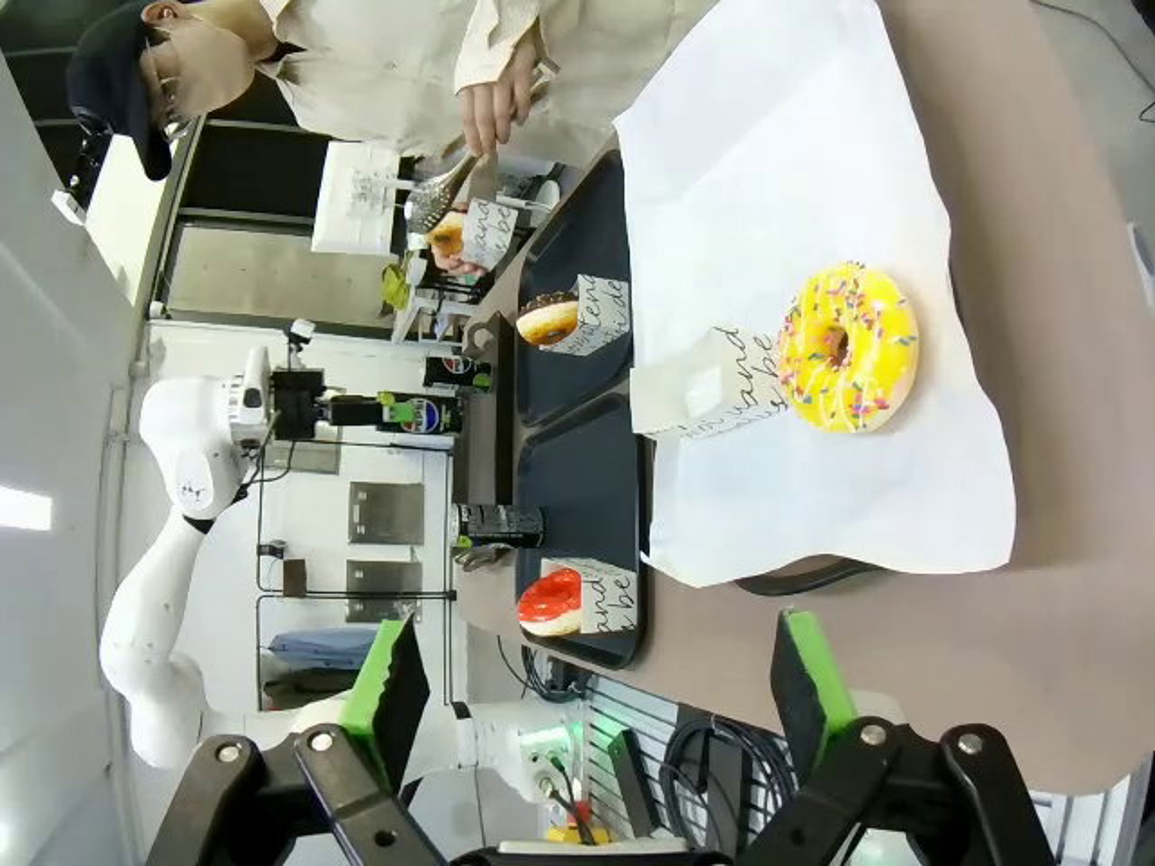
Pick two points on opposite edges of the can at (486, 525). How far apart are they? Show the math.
Actual span ≈ 11.3 cm
Endpoints: (452, 525), (544, 525)
Span in the image = 544 − 452 = 92 px
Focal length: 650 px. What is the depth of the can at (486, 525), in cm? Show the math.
Depth = focal length × actual span ÷ span in the image = 650 × 11.3 ÷ 92 = 79.8 cm
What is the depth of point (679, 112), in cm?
49.8
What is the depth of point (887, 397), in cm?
30.1
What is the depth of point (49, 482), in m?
2.645
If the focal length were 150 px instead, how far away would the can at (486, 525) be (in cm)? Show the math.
Depth = focal length × actual span ÷ span in the image = 150 × 11.3 ÷ 92 = 18.4 cm
